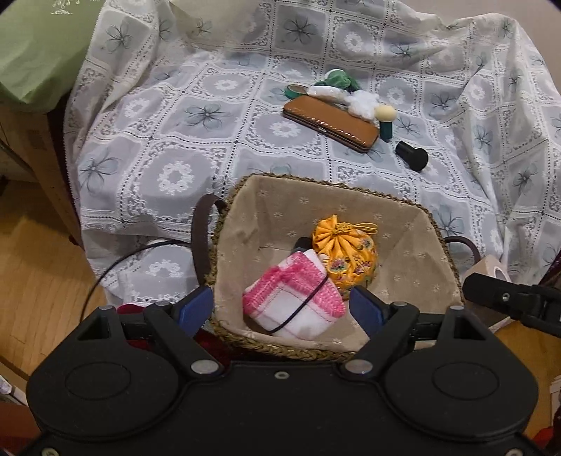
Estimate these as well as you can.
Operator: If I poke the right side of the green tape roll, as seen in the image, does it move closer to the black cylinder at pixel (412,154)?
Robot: no
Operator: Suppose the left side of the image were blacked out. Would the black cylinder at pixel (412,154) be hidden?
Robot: no
